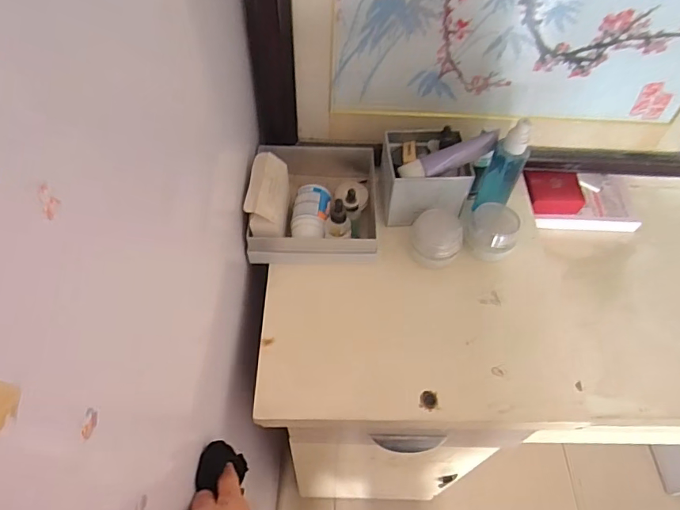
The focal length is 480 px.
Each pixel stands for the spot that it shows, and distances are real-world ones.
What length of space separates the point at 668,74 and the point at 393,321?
0.473 m

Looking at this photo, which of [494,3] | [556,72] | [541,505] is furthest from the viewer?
[541,505]

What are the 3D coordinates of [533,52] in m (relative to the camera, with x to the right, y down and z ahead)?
(0.241, -0.251, 0.590)

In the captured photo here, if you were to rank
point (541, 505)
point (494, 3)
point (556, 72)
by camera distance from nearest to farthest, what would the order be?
1. point (494, 3)
2. point (556, 72)
3. point (541, 505)

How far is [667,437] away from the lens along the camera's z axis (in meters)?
0.680

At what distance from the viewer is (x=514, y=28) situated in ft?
1.841

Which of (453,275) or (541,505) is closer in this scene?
(453,275)

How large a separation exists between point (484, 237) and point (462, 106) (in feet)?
0.596

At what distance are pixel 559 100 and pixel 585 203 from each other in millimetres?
197

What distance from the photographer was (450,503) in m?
1.183

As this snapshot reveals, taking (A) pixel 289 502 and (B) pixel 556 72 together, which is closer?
(B) pixel 556 72

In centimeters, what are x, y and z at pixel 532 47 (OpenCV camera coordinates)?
(23.7, -25.5, 58.5)

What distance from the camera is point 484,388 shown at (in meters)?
0.548

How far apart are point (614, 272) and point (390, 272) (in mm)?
361

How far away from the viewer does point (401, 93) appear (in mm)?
643

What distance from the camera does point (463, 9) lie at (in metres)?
0.548

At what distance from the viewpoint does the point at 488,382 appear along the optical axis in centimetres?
55.2

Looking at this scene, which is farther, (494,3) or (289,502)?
(289,502)

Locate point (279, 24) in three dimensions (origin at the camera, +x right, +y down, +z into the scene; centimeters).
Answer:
(-7.1, -26.9, 56.1)

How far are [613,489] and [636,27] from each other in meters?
1.207

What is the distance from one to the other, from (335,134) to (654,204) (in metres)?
0.569

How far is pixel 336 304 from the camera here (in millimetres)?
624

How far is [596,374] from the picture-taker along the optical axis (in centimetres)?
61.7
